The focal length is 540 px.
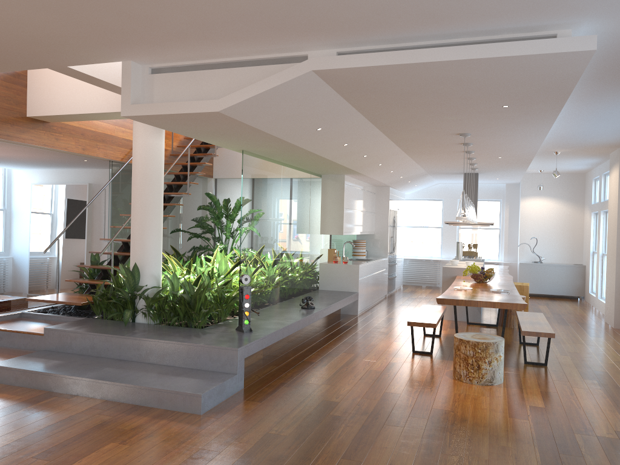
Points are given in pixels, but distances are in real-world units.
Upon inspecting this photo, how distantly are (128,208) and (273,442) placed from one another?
5.40m

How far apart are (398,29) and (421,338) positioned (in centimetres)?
451

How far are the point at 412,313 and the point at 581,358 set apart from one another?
3172mm

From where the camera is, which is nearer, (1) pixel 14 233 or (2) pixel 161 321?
(2) pixel 161 321

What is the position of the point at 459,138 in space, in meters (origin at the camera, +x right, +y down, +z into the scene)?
(1.80, -1.14, 6.48)

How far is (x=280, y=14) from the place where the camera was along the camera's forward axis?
3.26m

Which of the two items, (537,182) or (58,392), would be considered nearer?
(58,392)

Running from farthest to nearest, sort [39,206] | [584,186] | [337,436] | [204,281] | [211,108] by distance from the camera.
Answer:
[584,186] → [39,206] → [204,281] → [211,108] → [337,436]

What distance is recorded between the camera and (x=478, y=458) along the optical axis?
11.0 ft

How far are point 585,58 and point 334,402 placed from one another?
307 centimetres

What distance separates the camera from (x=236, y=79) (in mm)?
4131

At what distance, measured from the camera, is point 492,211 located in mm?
12943

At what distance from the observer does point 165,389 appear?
410cm

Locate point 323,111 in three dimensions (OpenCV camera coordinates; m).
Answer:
(0.12, -1.08, 4.80)

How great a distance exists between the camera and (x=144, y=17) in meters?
3.37

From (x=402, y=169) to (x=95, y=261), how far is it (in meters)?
5.21

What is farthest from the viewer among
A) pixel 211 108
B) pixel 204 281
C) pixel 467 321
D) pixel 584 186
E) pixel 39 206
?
pixel 584 186

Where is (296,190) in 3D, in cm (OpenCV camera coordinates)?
(-20, -61, 775)

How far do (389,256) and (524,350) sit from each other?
17.8 feet

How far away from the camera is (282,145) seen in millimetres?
5645

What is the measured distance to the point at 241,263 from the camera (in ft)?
20.1

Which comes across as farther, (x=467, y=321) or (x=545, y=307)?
(x=545, y=307)

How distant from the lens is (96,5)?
3192mm
